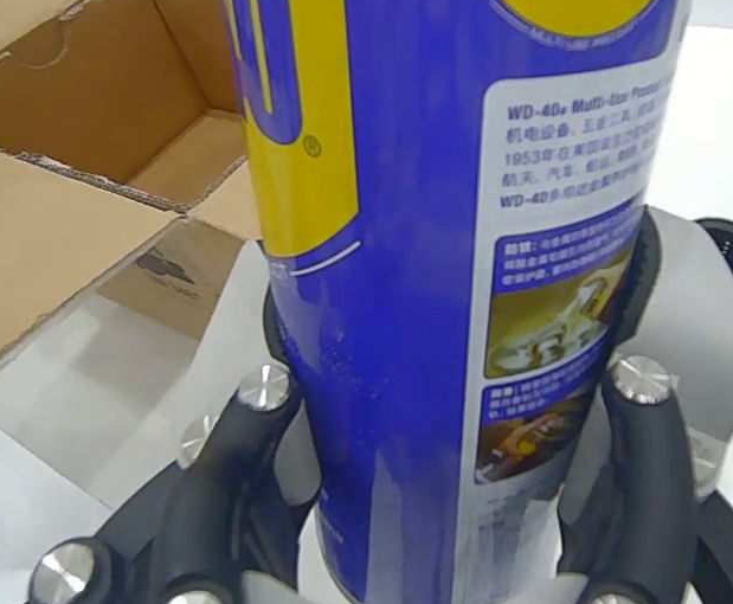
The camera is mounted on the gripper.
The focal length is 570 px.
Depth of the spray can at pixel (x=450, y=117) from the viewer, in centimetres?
6.0 cm.
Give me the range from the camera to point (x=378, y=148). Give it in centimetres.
6.4 cm.
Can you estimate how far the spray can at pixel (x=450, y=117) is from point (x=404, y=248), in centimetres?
1.8 cm.
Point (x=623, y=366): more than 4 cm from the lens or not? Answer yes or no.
Yes.
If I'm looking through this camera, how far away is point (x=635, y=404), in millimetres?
78 mm.
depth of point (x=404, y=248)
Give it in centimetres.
7.1 cm.
